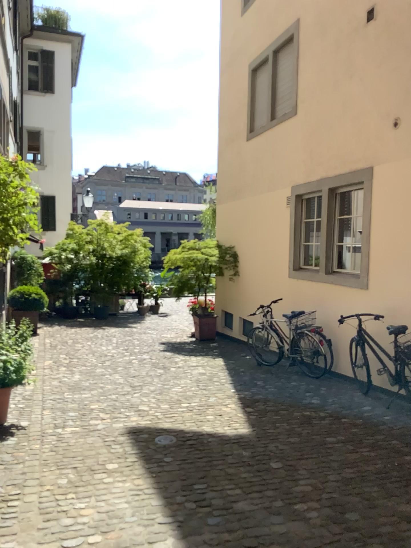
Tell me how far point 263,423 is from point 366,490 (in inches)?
56.5

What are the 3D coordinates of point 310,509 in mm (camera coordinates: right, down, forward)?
(634, 1444, 2770)

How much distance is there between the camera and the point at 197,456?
355cm

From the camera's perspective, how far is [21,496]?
289 centimetres

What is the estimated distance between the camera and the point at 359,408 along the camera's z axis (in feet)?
16.4

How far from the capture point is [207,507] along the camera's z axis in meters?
2.77

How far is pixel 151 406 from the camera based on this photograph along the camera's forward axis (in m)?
4.83

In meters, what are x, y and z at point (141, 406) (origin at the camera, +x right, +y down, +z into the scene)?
(-0.69, 1.43, 4.83)

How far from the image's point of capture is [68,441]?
3881mm

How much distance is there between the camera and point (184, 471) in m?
3.28

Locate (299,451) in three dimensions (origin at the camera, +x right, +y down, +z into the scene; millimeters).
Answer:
(759, 1458, 3697)

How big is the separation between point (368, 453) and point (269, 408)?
4.45ft

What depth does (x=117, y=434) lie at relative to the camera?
4.02 meters

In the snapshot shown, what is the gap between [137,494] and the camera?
292 cm
